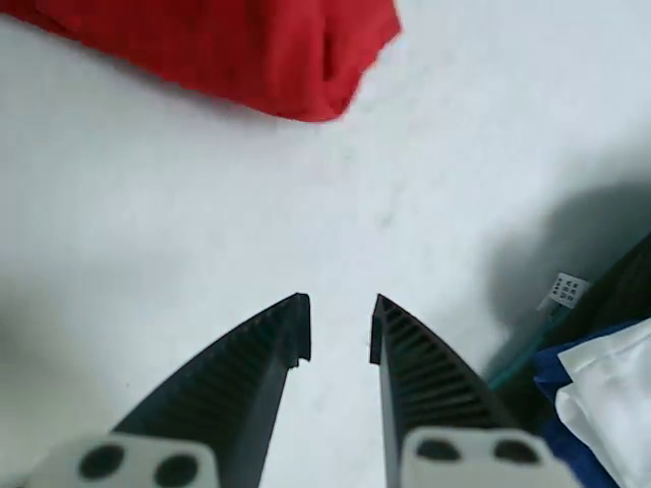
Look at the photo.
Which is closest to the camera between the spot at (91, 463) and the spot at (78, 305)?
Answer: the spot at (91, 463)
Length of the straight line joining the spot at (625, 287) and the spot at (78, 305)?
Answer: about 22.8 centimetres
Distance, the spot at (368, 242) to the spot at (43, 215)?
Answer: about 13.3 centimetres
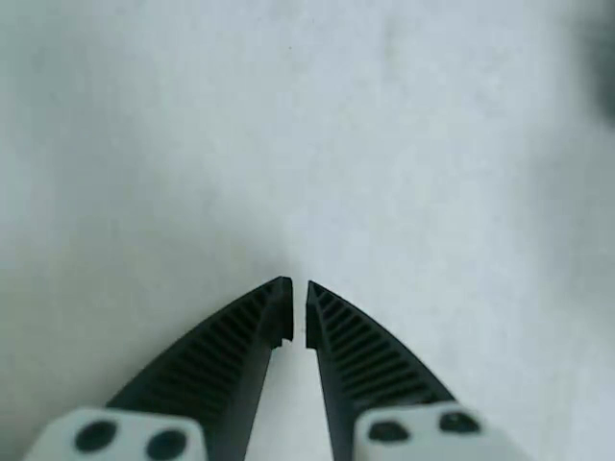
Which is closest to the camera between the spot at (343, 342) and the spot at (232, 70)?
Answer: the spot at (343, 342)
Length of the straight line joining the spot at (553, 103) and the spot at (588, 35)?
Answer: about 2.8 centimetres
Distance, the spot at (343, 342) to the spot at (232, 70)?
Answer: about 9.3 centimetres
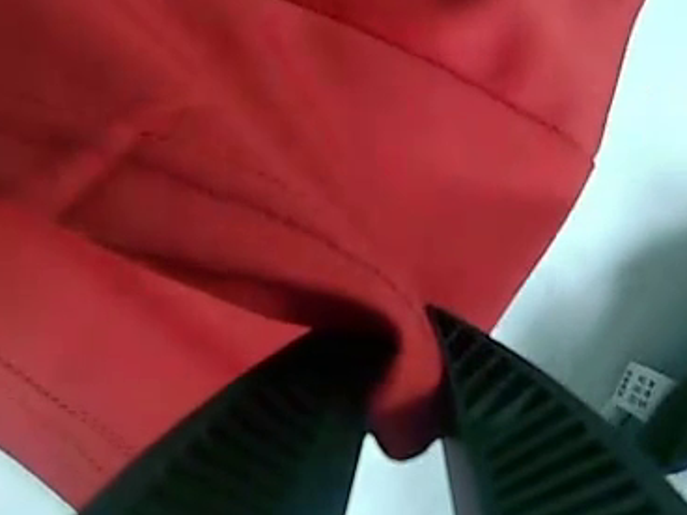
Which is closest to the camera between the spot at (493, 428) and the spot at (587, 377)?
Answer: the spot at (493, 428)
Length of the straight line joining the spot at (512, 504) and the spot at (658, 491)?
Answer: about 1.6 centimetres
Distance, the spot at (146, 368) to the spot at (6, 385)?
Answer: about 3.1 centimetres
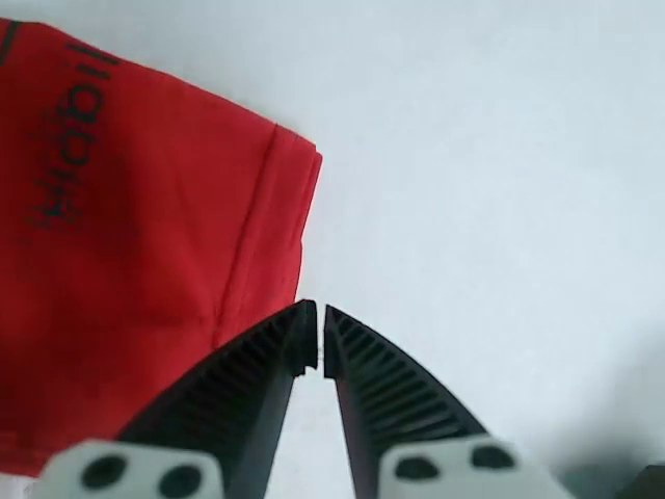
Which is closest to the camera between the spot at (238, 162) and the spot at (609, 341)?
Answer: the spot at (238, 162)
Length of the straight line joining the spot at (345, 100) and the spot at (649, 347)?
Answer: about 18.9 centimetres
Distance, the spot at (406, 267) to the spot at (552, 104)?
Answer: about 10.8 centimetres
